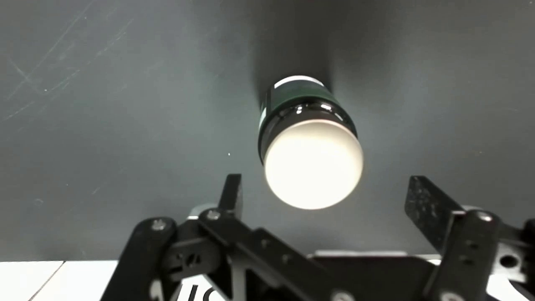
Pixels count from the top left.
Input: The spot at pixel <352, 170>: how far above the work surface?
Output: 4.6 inches.
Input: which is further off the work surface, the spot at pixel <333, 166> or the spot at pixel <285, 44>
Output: The spot at pixel <333, 166>.
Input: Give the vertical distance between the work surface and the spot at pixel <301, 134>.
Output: 4.5 inches.
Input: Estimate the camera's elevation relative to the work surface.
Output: 10.4 inches.
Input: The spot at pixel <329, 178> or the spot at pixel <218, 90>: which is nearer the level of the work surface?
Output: The spot at pixel <218, 90>.
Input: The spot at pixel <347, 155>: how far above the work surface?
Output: 4.6 inches.
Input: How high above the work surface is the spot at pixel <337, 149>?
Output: 4.6 inches.
